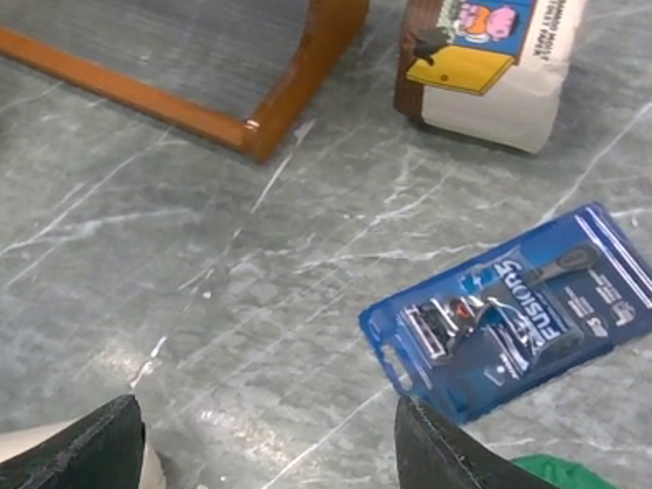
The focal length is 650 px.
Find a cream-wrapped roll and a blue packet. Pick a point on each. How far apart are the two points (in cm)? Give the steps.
Cream-wrapped roll: pixel (491, 30), depth ≈ 42.1 cm
Blue packet: pixel (552, 298), depth ≈ 42.1 cm
Gap in the image plane ≈ 18.0 cm
Depth gap = 42.1 − 42.1 = 0.0 cm
Straight-line distance = √(gap in the image plane² + depth gap²) = √(18.0² + 0.0²) = 18.0 cm
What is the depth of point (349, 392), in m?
0.438
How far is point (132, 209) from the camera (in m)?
0.522
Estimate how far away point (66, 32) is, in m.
0.617
